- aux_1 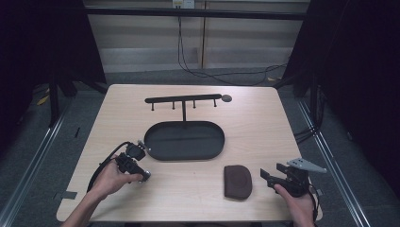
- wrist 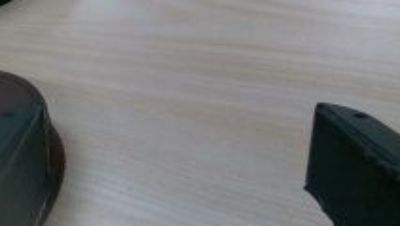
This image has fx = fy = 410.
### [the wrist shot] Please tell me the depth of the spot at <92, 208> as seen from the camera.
Approximately 155 mm.

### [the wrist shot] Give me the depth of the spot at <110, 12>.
Approximately 218 mm.

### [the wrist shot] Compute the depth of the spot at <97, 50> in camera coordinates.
Approximately 202 mm.

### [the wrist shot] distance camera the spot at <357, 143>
Approximately 84 mm.

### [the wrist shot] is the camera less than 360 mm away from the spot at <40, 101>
Yes.

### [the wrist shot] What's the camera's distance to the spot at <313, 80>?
Approximately 186 mm.

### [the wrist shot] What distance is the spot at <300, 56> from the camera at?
Approximately 194 mm.

